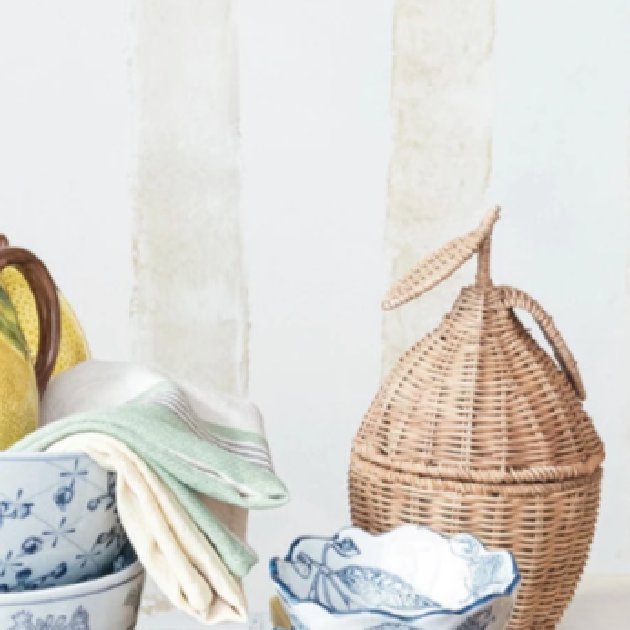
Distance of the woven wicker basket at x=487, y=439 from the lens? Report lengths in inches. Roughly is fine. Estimated at 60 inches.
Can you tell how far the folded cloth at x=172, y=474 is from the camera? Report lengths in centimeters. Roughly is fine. The camera is 143 centimeters from the folded cloth at x=172, y=474.
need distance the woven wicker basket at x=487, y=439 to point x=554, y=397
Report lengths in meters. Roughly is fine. Somewhere around 0.06 meters.
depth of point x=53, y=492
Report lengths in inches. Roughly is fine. About 56 inches.
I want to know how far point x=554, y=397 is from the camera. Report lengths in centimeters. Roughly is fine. The depth is 154 centimeters.
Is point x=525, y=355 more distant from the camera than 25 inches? Yes.
